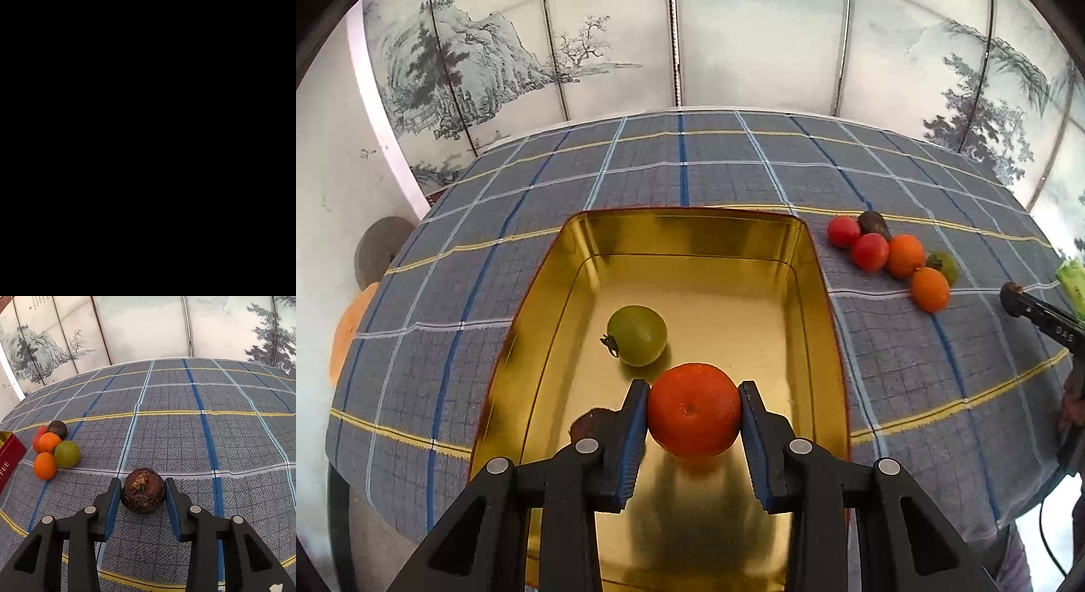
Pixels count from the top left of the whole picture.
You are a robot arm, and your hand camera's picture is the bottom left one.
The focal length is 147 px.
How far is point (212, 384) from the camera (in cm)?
26.9
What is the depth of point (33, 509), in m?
0.14
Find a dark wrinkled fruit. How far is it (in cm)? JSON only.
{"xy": [143, 492], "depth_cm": 10.4}
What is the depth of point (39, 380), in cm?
119.5
